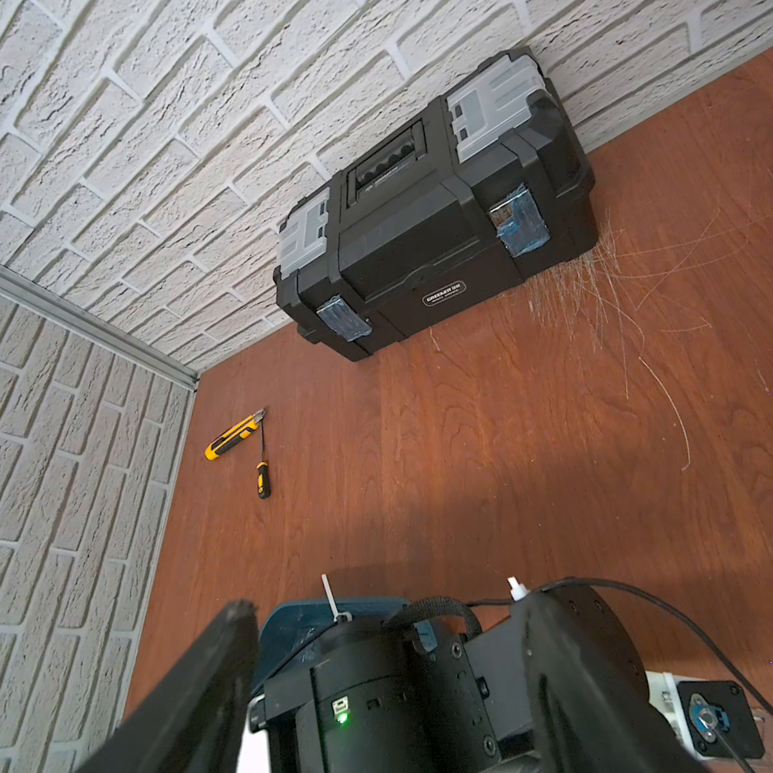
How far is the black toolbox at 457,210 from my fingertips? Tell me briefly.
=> The black toolbox at 457,210 is 44.2 centimeters away.
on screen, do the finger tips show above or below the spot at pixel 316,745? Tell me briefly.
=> The finger tips appear above the spot at pixel 316,745 in the photo.
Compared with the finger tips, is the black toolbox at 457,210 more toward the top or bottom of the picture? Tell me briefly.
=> The black toolbox at 457,210 is nearer the top of the picture than the finger tips.
